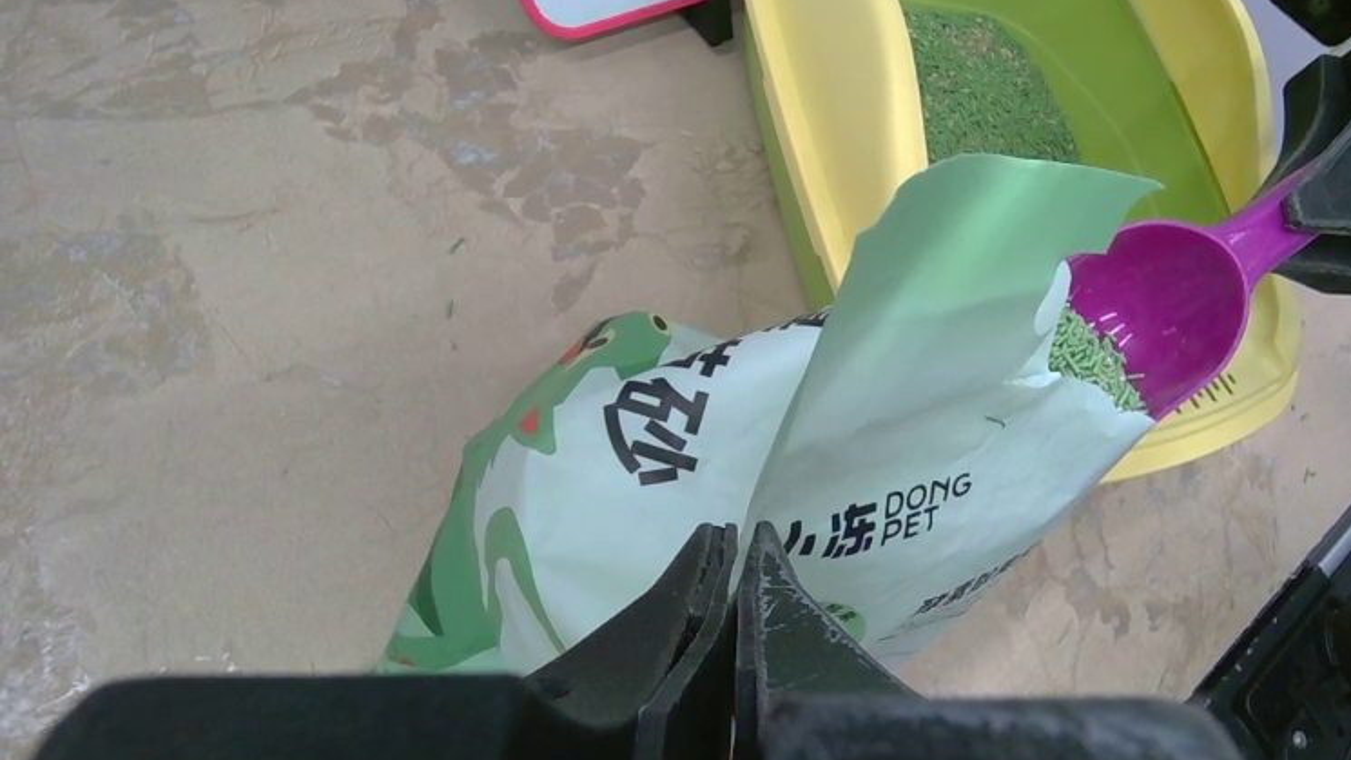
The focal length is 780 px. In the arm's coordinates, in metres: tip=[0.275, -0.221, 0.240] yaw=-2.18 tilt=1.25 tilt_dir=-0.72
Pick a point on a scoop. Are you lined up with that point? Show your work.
Scoop: at (1161, 291)
Spot straight below the gripper: (594, 654)
Offset right in the image ≈ 0.154 m
Offset up in the image ≈ 0.104 m
Image right, in the arm's axes = (cos(yaw), sin(yaw)) = (cos(-2.18), sin(-2.18)) = (-0.572, -0.820)
Image up, in the arm's axes = (-sin(yaw), cos(yaw)) = (0.820, -0.572)
Move = offset right · image right + offset up · image up = 0.154 · (-0.572, -0.820) + 0.104 · (0.820, -0.572) = (-0.003, -0.186) m
Target = tip + move = (0.275, -0.221) + (-0.003, -0.186) = (0.272, -0.407) m
Distance to move = √((-0.003)² + (-0.186)²) = 0.186 m
Lined up (within 0.02 m)? 0.186 ≥ 0.02, so no
